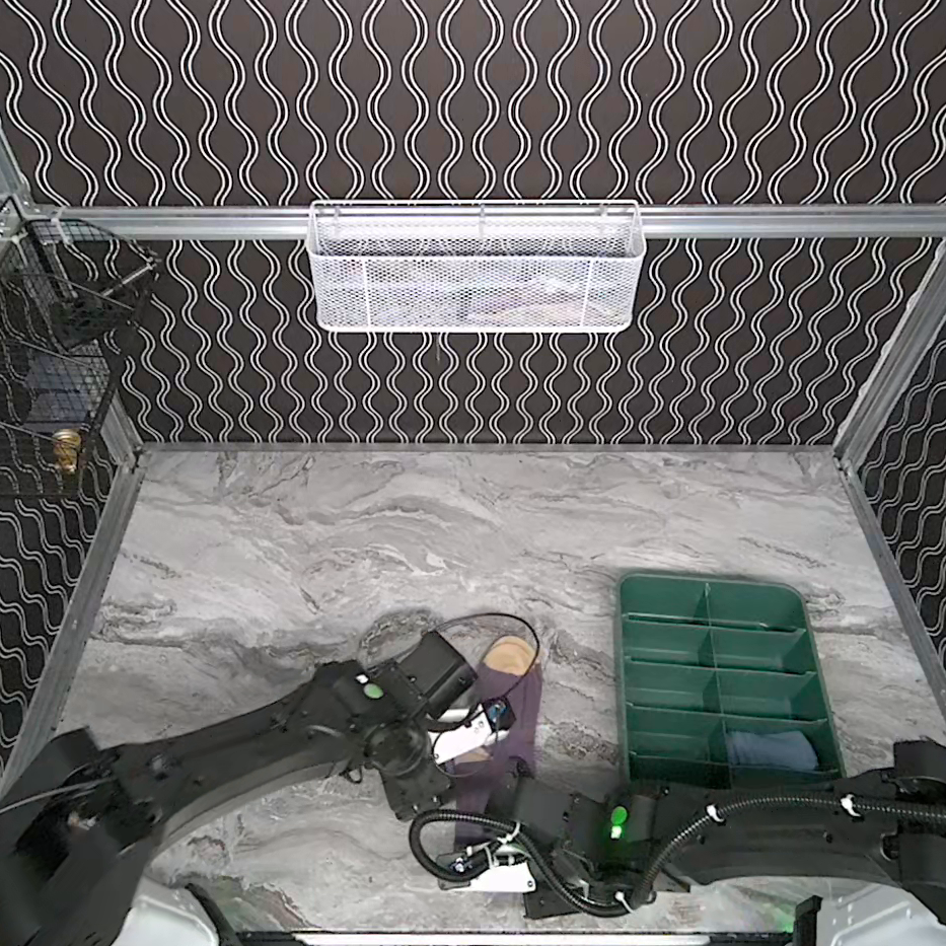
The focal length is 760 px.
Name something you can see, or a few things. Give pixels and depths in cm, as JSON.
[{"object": "black wire basket", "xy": [16, 401], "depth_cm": 94.8}, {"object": "white wire basket", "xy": [365, 266], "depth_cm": 87.1}, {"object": "brass padlock", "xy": [66, 439], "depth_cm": 83.7}]
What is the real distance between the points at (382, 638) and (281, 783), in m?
0.466
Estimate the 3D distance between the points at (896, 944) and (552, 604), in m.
0.567
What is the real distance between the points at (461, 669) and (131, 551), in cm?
64.1
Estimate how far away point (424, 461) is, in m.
1.225
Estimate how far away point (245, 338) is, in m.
1.110
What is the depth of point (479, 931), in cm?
79.5
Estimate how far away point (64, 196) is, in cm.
94.2
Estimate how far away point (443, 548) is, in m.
1.107
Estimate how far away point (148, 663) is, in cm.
99.4
